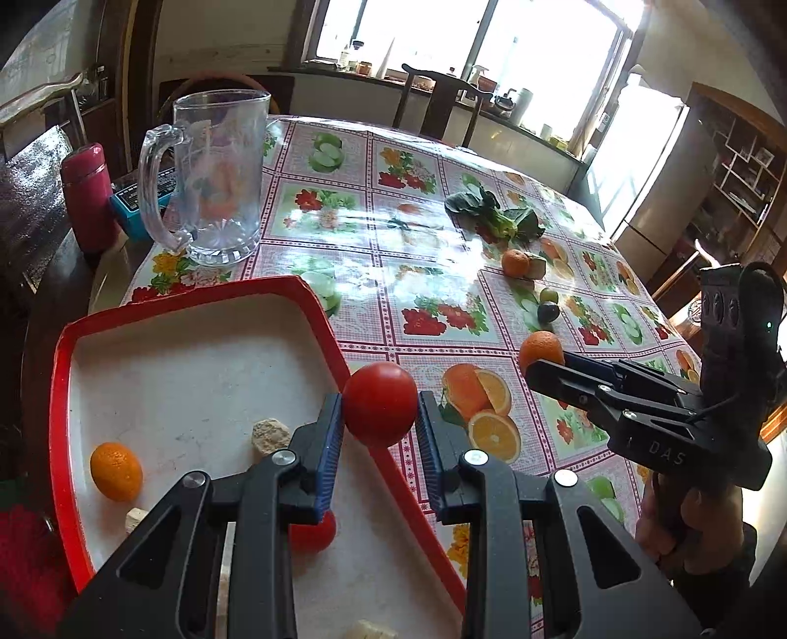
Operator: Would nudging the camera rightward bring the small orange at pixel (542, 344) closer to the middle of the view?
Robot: yes
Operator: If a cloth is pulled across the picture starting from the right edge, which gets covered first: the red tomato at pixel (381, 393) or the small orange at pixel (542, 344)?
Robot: the small orange
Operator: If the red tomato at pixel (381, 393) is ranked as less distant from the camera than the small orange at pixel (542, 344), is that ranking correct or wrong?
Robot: correct
